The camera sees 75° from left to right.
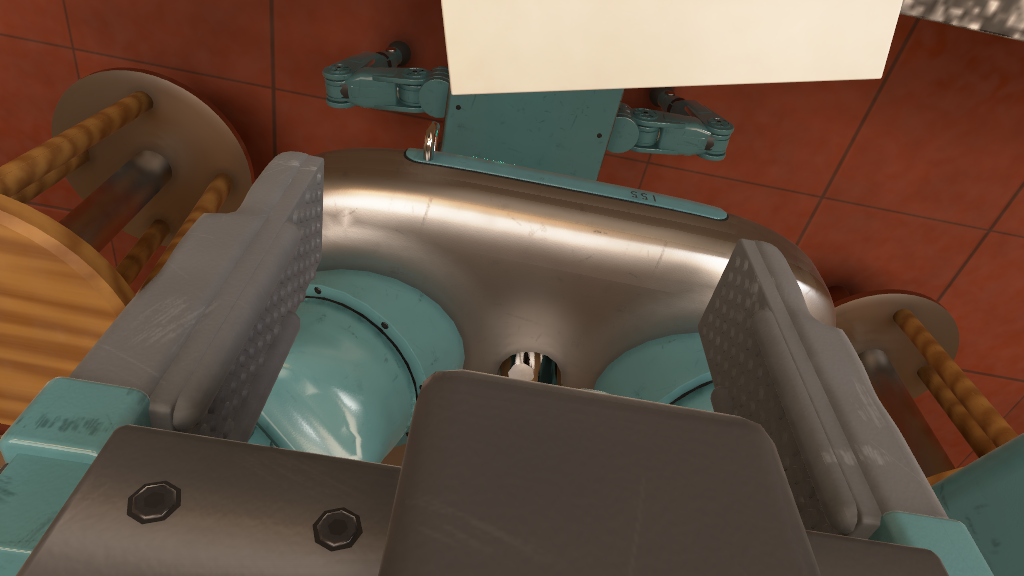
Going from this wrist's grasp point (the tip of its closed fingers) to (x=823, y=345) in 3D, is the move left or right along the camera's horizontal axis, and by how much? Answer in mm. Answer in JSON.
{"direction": "right", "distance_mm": 55}

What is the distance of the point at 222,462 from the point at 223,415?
41mm

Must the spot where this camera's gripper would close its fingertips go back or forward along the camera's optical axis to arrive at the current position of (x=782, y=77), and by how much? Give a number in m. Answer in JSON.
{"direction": "forward", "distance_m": 0.241}

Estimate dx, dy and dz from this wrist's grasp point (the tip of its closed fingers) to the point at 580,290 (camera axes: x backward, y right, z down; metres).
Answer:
(-0.332, 0.047, 0.011)

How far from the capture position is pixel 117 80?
3.728 feet

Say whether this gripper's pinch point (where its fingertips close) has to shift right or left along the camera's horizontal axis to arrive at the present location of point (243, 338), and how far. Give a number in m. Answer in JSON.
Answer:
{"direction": "left", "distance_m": 0.044}

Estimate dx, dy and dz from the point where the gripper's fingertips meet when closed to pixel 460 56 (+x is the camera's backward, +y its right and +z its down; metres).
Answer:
(-0.242, -0.034, -0.130)

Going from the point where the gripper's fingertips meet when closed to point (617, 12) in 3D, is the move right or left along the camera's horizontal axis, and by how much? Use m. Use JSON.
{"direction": "right", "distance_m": 0.057}

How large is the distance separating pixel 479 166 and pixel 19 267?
2.117ft

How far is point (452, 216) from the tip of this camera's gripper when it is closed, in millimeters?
313

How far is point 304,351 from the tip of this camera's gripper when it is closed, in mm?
302

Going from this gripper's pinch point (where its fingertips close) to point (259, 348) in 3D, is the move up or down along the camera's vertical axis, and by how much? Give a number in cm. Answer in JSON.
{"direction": "down", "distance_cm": 2.1}

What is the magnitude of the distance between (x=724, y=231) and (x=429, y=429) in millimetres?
475

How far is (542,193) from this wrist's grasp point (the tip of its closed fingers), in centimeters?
33.0

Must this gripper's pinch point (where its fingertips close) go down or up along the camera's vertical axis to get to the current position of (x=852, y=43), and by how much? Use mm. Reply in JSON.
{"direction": "up", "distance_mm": 133}

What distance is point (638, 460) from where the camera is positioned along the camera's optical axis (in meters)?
0.05

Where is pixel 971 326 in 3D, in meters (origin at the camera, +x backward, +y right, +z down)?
(-1.665, 1.151, 0.096)

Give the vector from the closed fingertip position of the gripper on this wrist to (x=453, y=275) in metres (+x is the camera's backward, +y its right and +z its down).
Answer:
(-0.326, -0.046, 0.000)

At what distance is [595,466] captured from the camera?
0.05 meters

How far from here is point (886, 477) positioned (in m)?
0.10
